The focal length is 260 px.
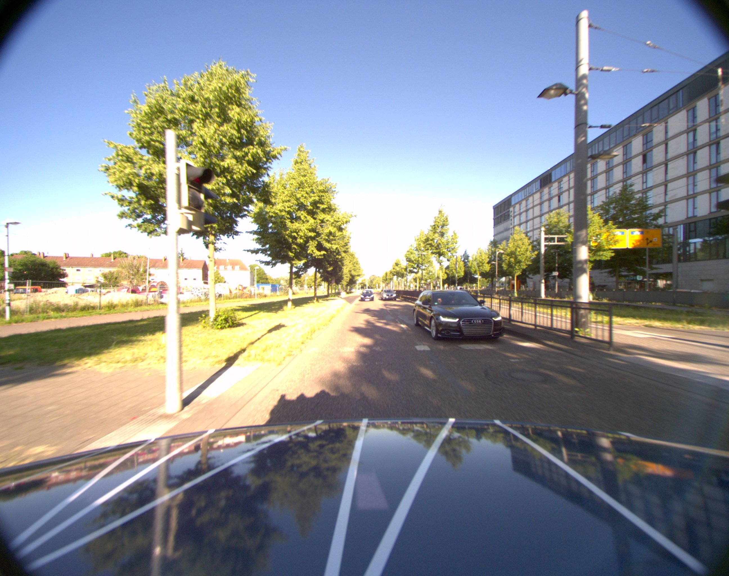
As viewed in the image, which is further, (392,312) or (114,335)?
(392,312)

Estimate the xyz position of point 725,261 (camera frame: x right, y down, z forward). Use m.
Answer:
(42.17, -3.45, 30.06)

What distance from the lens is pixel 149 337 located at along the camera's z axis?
9258 mm

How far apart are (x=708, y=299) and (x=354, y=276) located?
67622 millimetres

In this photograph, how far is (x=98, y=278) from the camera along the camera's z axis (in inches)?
3020

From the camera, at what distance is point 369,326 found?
11.3 m

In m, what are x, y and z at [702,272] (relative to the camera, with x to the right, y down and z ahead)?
(42.19, -2.26, 32.08)

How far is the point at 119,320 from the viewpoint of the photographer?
13.8m

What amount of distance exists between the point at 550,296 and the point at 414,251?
1384 centimetres

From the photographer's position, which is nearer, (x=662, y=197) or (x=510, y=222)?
(x=662, y=197)

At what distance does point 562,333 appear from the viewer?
682 centimetres

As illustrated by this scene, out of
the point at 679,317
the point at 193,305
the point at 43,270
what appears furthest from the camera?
the point at 43,270

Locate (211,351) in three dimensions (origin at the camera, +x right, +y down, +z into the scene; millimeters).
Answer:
(-4122, 1620, 6818)

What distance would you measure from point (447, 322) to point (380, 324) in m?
4.42

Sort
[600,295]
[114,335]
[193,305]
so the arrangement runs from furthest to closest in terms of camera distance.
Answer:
[193,305] → [600,295] → [114,335]

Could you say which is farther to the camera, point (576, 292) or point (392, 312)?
point (392, 312)

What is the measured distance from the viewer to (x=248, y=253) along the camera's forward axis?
17.8 metres

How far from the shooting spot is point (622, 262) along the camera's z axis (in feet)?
98.0

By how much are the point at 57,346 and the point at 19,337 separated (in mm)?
2559

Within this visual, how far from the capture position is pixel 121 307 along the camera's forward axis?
18.0m

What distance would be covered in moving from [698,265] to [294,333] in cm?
5075

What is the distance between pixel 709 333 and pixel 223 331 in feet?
52.6

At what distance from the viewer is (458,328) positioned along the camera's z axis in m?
7.53
